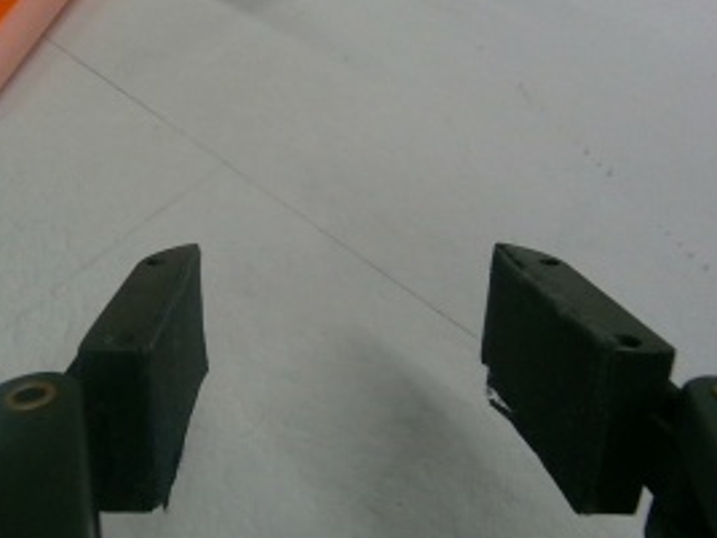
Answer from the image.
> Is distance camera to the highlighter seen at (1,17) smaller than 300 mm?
yes
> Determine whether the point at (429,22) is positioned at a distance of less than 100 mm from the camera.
no
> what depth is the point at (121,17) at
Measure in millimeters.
Measured from the camera, the point at (121,17) is 196 mm away.
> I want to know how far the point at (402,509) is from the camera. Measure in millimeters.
The point at (402,509) appears at a camera distance of 115 mm.
